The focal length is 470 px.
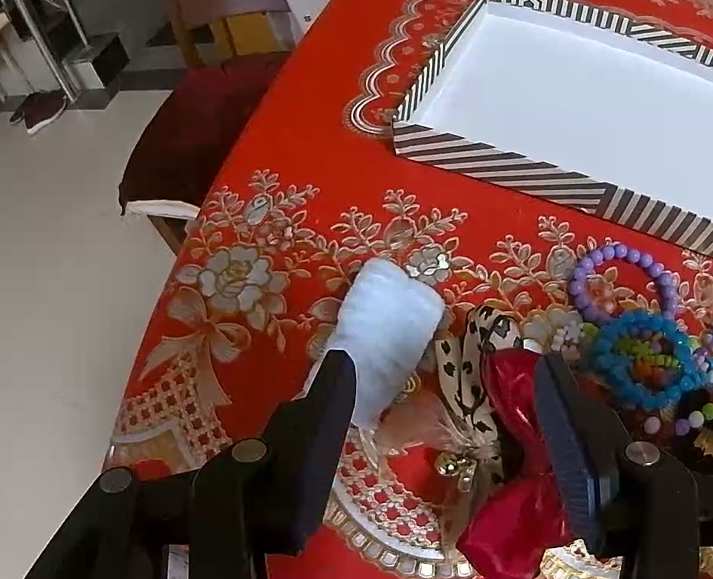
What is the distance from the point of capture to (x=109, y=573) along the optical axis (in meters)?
0.056

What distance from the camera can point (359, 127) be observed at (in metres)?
0.343

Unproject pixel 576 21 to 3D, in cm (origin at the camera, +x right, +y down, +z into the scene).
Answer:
(20.1, -25.7, 35.4)

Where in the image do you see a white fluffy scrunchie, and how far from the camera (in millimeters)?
(388, 343), 226 millimeters

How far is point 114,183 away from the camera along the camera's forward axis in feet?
4.799

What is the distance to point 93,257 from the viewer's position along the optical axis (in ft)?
4.339

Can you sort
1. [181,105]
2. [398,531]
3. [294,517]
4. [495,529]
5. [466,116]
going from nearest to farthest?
[294,517], [495,529], [398,531], [466,116], [181,105]

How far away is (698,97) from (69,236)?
169.6cm

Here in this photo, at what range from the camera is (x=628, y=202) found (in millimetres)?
246

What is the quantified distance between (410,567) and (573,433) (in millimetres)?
168

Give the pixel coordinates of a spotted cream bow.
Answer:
(475,373)

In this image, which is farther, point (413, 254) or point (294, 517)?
point (413, 254)

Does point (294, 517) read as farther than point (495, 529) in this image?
No

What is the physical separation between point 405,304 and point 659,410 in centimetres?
15.6

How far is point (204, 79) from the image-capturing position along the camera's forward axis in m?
0.931

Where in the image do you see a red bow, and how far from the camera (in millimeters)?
[513,486], 177 millimeters

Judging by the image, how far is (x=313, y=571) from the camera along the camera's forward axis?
0.691ft

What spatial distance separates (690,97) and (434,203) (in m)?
0.274

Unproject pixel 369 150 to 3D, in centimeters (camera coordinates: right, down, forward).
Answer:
(0.8, -10.1, 33.1)

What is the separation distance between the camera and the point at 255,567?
0.196 ft
